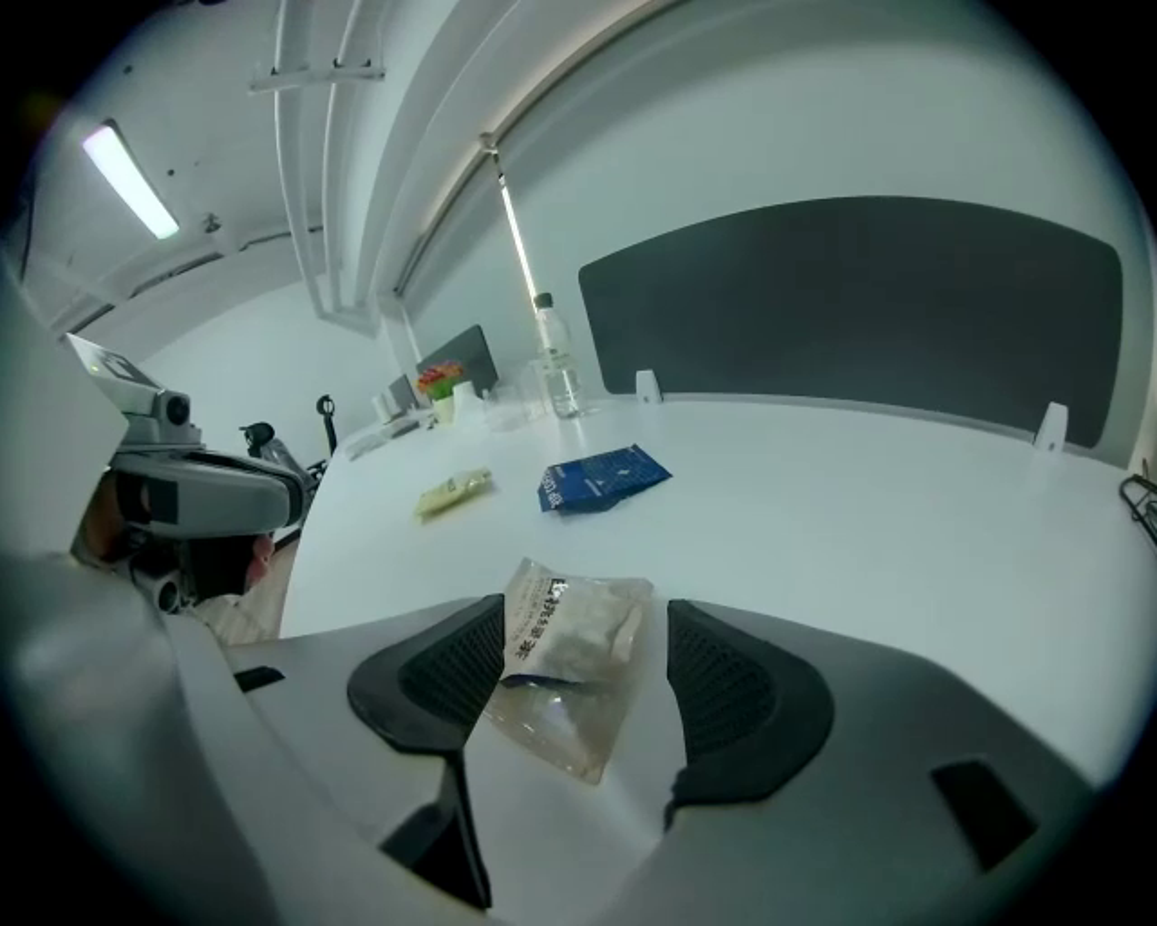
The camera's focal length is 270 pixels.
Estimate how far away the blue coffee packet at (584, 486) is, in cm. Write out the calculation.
Actual size ~ 12.0 cm
Edge pixels: (539, 498), (662, 466)
Size in pixels = sqrt((662 - 539)**2 + (498 - 466)**2) = 127 px
Distance from the camera = focal length * actual size / size in pixels = 270 * 12.0 / 127 = 25.5 cm
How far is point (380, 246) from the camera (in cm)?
131.6
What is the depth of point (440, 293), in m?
1.39
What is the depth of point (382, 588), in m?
0.20
